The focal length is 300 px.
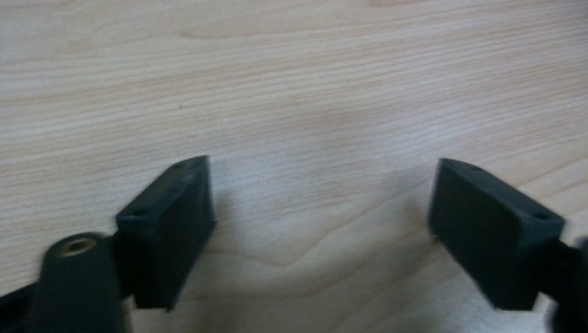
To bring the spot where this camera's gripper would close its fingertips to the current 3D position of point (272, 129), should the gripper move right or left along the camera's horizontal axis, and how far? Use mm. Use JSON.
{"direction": "left", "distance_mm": 18}

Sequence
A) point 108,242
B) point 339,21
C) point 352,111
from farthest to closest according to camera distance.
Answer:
point 339,21
point 352,111
point 108,242

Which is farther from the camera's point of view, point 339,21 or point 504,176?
point 339,21

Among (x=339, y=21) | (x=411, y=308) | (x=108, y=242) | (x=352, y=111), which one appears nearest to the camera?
(x=108, y=242)

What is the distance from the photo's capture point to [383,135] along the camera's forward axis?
117 millimetres

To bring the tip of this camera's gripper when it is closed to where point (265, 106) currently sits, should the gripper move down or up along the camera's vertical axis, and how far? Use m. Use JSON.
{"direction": "up", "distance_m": 0.032}

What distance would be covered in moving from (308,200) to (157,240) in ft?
0.18

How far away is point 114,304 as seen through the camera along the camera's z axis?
49 mm

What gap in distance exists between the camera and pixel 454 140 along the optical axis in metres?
0.12

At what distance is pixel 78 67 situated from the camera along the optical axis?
13.1cm

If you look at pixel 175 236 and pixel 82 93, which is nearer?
pixel 175 236

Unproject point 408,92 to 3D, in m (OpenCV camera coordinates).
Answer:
(0.048, -0.031, 0.125)

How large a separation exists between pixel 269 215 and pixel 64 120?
9.2 centimetres

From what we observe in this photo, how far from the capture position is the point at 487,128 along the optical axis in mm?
118

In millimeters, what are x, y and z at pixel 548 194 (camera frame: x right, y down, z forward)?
(91, 10, 106)

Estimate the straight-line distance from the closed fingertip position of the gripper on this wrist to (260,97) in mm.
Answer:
44

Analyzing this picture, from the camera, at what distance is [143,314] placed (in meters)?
0.09

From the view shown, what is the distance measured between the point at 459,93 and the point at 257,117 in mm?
84

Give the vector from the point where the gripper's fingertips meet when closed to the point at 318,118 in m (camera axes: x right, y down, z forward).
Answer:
(0.000, -0.027, 0.006)

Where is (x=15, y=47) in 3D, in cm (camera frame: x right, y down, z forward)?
(-12.6, -5.4, 13.5)

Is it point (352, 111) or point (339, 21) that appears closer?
point (352, 111)

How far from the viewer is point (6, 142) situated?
116mm

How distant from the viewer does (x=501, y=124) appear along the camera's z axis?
0.388 ft

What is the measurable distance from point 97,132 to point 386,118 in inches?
4.49

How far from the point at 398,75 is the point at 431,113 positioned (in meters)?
0.02

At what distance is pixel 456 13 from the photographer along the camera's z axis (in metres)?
0.14

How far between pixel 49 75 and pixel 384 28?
0.15 metres
